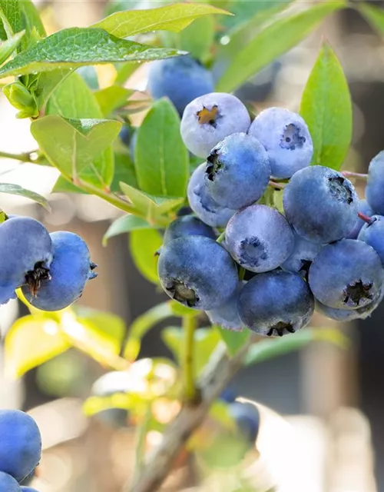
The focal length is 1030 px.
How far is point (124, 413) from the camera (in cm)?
32.5
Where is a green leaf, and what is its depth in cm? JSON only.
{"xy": [328, 110], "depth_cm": 21.2}
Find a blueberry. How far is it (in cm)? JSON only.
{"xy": [197, 272], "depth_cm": 18.2}
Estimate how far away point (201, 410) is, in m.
0.27
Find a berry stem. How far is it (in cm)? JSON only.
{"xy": [189, 360], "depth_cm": 26.2}
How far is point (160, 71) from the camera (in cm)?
24.6
